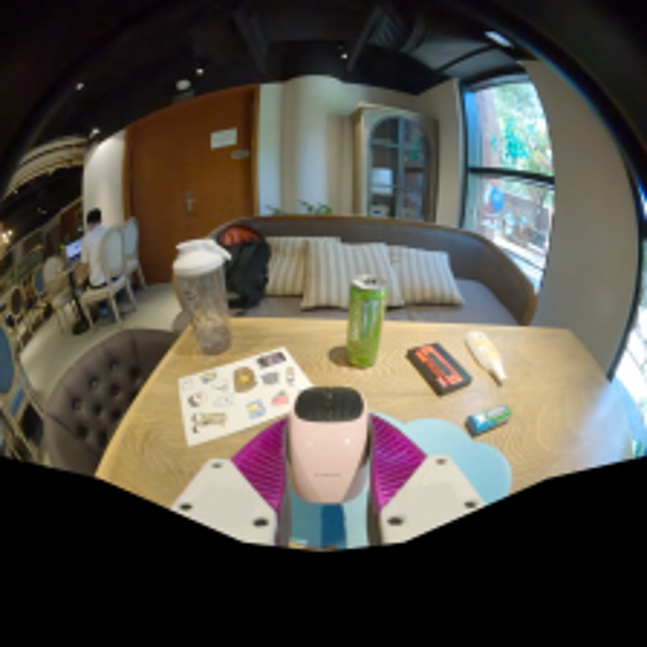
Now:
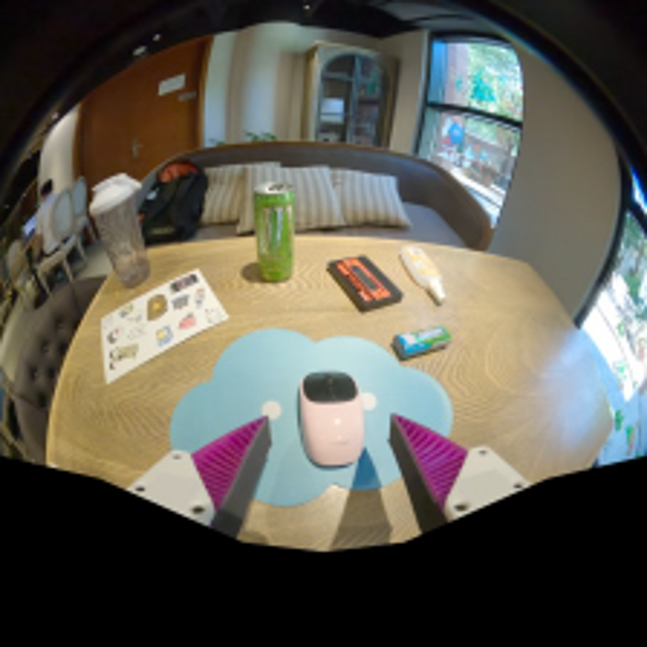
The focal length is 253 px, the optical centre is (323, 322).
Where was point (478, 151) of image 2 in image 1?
[517, 216]
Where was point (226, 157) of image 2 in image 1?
[287, 227]
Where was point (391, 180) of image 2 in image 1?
[443, 256]
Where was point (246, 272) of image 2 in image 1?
[333, 356]
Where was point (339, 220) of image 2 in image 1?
[399, 299]
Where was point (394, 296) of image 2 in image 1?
[464, 380]
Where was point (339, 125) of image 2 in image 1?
[388, 197]
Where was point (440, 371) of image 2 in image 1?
[502, 443]
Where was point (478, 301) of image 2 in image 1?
[530, 377]
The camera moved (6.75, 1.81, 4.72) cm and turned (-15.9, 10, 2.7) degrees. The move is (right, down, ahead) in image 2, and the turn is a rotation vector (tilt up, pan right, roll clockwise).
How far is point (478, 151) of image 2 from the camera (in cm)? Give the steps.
Match in image 1: (517, 216)
Lens distortion: too large to triangulate
Depth by eye ≈ 125.2 cm
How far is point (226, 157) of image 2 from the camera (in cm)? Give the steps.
Match in image 1: (287, 227)
Lens distortion: too large to triangulate
Depth by eye ≈ 114.4 cm
